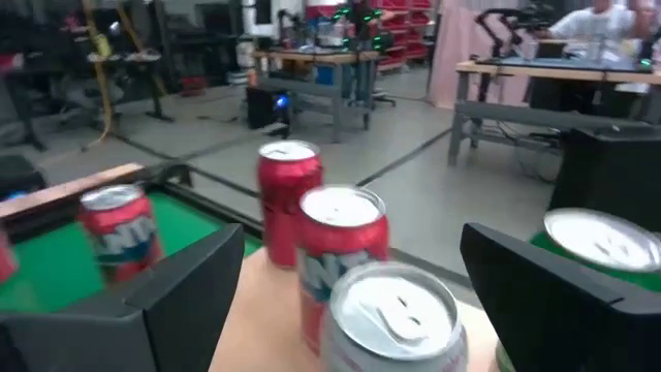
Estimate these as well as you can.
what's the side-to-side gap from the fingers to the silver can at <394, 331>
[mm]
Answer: right: 16 mm
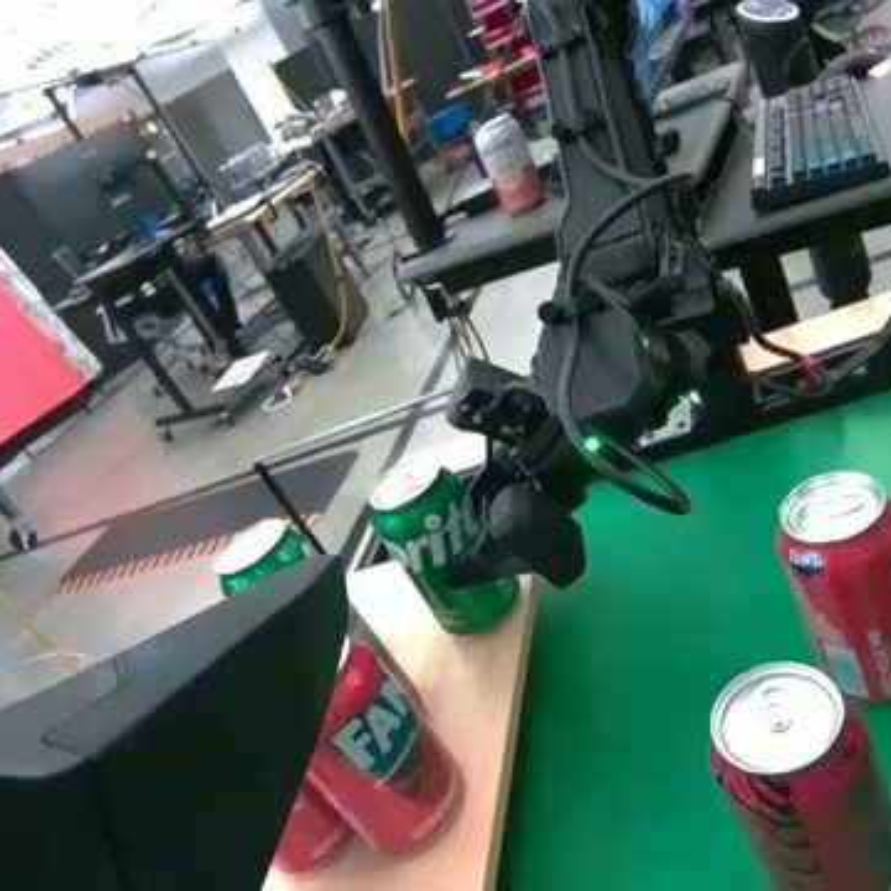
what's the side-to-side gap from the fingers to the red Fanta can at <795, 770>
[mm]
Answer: right: 78 mm
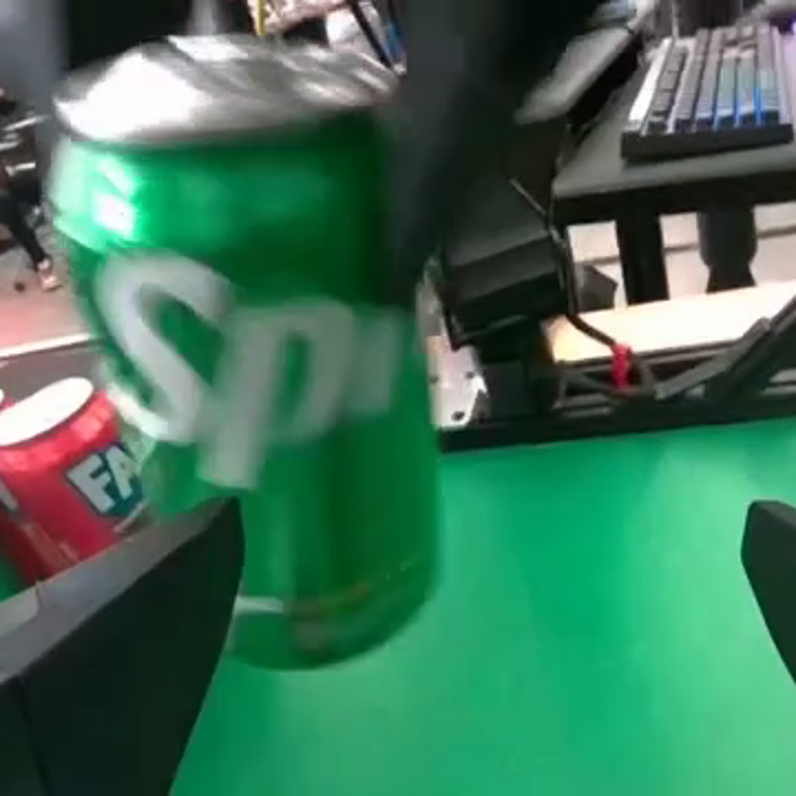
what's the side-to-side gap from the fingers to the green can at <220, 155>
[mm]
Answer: left: 39 mm
